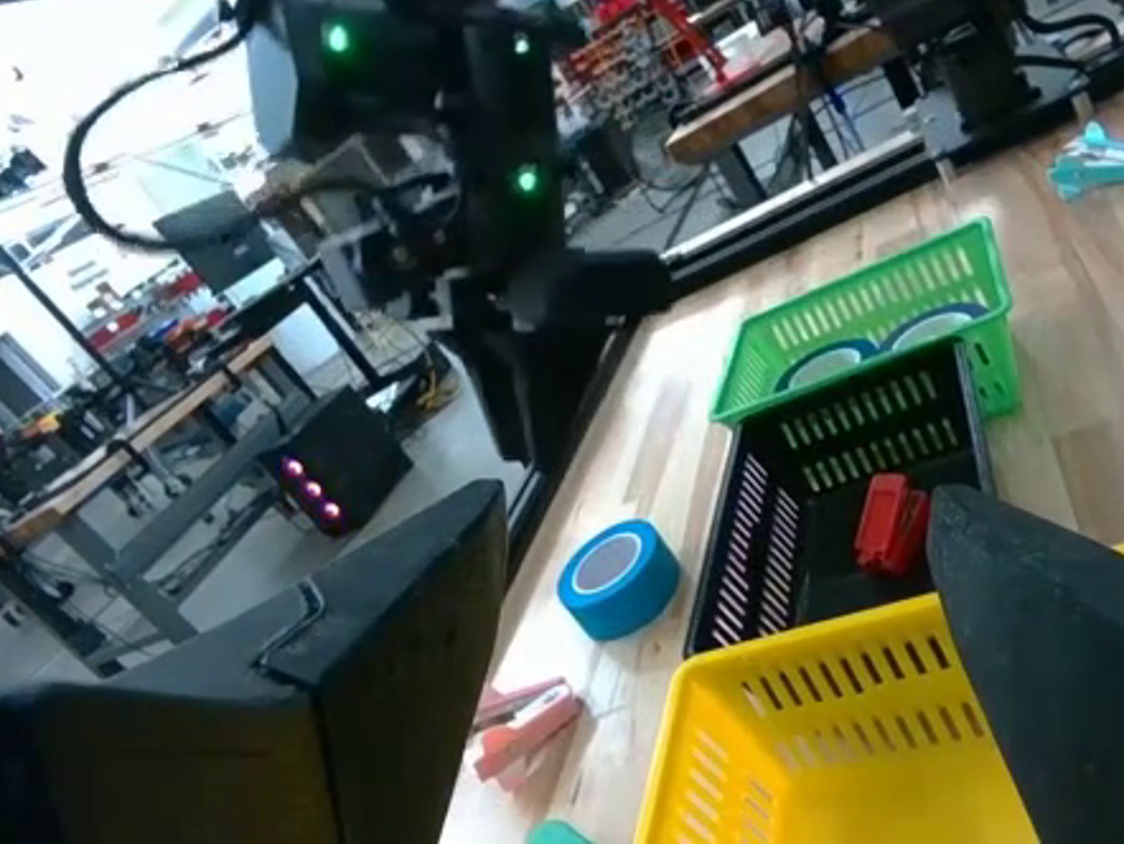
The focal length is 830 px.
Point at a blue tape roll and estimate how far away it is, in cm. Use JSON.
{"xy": [621, 575], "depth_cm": 40.9}
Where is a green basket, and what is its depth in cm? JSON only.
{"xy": [942, 273], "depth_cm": 45.5}
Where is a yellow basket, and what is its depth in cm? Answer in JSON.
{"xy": [825, 743], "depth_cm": 27.3}
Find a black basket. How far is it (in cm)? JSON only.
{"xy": [886, 423], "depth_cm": 38.4}
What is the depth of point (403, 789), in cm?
7.5
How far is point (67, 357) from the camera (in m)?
3.610
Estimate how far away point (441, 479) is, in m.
3.365
